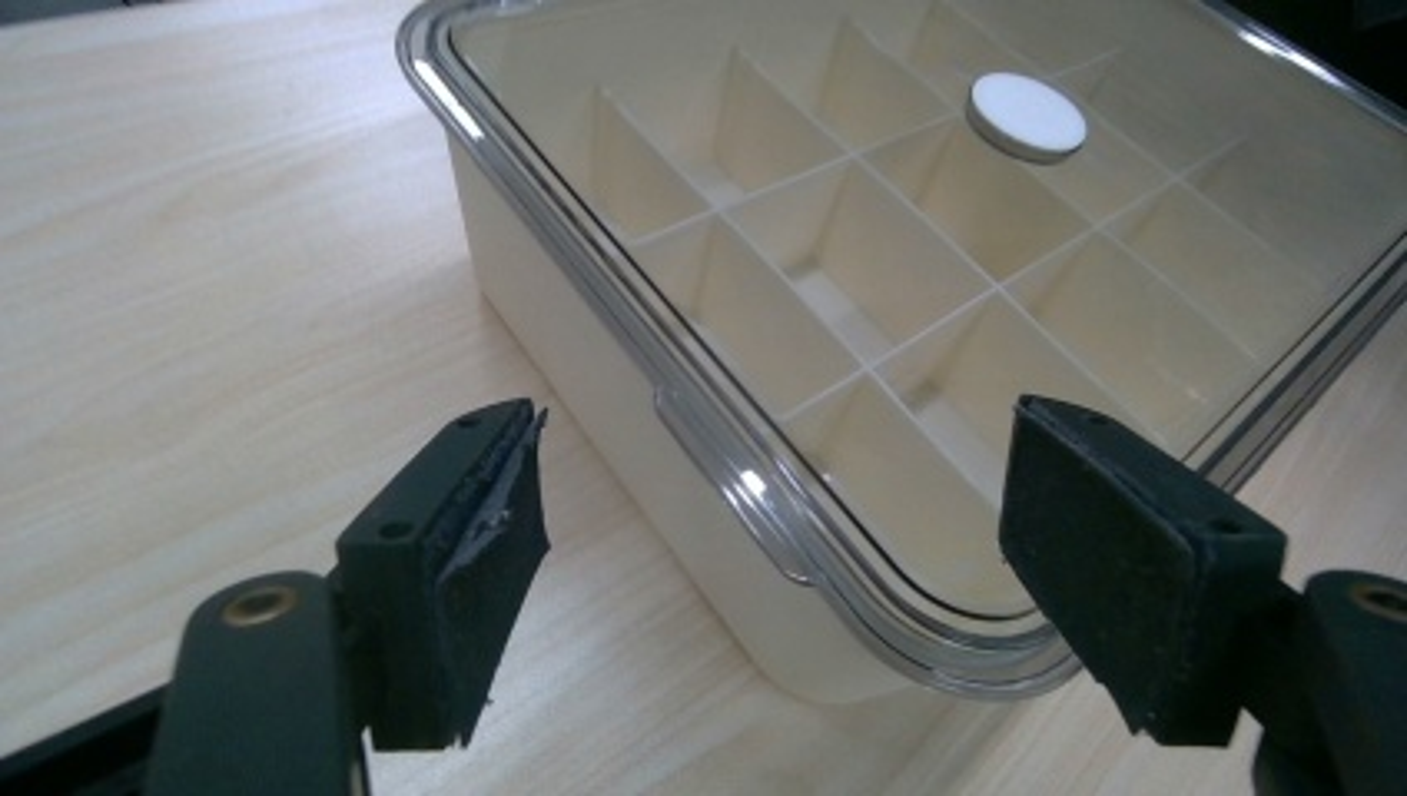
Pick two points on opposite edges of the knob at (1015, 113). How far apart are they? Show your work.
Physical span: about 3.5 cm
Edges: (970, 91), (1080, 146)
Span in pixels = sqrt((1080 - 970)^2 + (146 - 91)^2) = 123 px
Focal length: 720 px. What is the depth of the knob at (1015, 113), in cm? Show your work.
Distance from the camera = focal length * physical span / span in pixels = 720 * 3.5 / 123 = 20.5 cm
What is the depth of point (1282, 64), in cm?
26.7
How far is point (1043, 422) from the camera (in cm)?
9.0
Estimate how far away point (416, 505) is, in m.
0.072
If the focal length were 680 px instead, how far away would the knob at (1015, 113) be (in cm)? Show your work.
Distance from the camera = focal length * physical span / span in pixels = 680 * 3.5 / 123 = 19.3 cm
